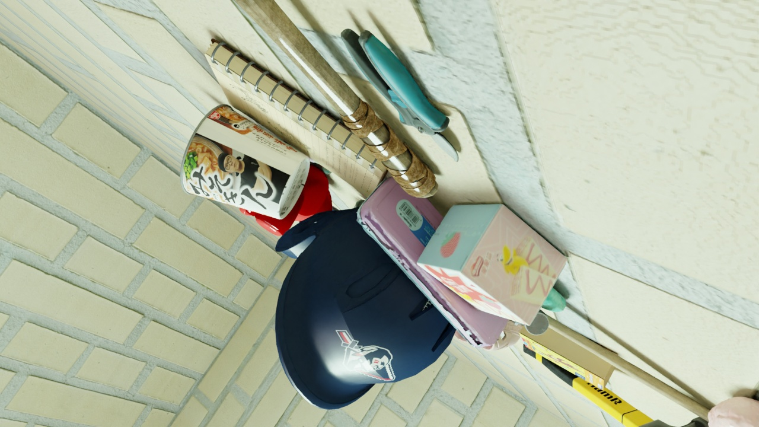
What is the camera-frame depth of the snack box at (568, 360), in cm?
79.7
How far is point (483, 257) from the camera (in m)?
0.500
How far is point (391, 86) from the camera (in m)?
0.397
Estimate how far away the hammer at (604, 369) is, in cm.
67.6
